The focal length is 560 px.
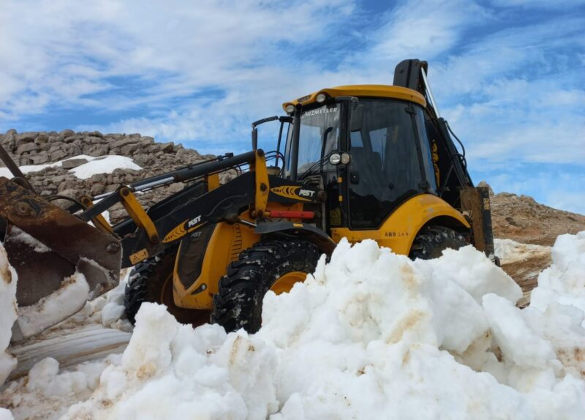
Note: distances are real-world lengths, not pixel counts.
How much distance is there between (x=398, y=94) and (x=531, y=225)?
15142 mm

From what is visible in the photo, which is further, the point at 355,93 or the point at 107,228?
the point at 355,93

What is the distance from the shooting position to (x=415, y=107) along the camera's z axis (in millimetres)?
6309

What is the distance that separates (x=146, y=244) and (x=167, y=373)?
2.31 metres

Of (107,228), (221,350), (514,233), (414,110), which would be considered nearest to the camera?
(221,350)

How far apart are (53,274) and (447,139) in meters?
5.28

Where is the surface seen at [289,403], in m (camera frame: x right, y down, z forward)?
(-0.01, 0.84, 2.43)

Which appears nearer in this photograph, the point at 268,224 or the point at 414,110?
the point at 268,224

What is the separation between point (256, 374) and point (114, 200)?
2367 millimetres

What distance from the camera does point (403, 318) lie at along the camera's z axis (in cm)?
274

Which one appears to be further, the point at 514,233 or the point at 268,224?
the point at 514,233

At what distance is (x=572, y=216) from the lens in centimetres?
2323

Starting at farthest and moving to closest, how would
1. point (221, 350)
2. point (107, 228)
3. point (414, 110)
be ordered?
1. point (414, 110)
2. point (107, 228)
3. point (221, 350)

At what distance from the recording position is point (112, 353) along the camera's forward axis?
3.93 m

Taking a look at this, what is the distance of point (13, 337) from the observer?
3250 millimetres

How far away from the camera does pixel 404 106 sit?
20.1 ft

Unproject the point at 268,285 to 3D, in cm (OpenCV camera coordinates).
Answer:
(-18, 59, 435)

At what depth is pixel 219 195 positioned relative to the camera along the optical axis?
493 centimetres

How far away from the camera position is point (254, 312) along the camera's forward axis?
4172 mm

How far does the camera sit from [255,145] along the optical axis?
627 cm

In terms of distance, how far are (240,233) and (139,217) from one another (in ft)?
3.35

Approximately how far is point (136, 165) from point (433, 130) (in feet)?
61.5

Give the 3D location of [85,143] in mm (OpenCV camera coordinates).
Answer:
(-10689, -3424, 28906)
